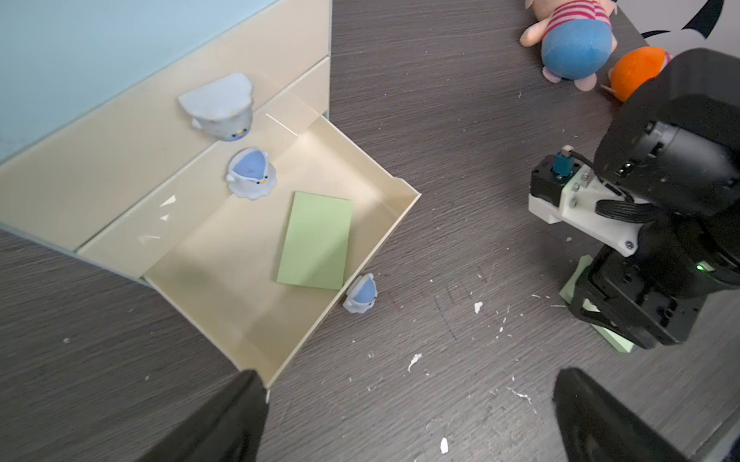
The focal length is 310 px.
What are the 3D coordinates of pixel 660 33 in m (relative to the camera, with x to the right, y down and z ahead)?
(0.574, -0.367, 0.532)

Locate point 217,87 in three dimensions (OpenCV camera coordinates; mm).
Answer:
(-66, -60, 142)

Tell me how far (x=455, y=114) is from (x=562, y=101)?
0.173m

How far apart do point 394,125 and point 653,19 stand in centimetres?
63.4

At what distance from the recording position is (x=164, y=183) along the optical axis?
16.9cm

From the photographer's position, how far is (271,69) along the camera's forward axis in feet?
0.579

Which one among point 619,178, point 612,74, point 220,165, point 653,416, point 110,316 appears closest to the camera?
point 619,178

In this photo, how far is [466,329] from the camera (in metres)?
0.278

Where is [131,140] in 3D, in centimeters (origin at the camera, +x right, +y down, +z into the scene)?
(-9.5, -3.5, 13.5)

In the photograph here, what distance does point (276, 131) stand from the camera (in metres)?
0.227

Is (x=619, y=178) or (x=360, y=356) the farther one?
(x=360, y=356)

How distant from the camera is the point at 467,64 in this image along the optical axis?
1.293 feet

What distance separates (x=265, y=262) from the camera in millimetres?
273

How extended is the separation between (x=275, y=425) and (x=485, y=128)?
13.57 inches

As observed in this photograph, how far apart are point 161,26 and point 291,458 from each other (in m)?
0.249

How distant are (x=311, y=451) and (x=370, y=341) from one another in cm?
7.9

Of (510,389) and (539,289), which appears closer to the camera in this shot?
(510,389)

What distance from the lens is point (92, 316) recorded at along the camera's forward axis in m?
0.247

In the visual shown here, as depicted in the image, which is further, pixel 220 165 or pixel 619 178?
pixel 220 165

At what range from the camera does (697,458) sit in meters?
0.267

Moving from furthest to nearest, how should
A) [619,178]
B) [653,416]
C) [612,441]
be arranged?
[653,416]
[619,178]
[612,441]

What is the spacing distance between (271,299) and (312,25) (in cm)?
18.9

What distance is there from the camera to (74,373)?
0.771 ft
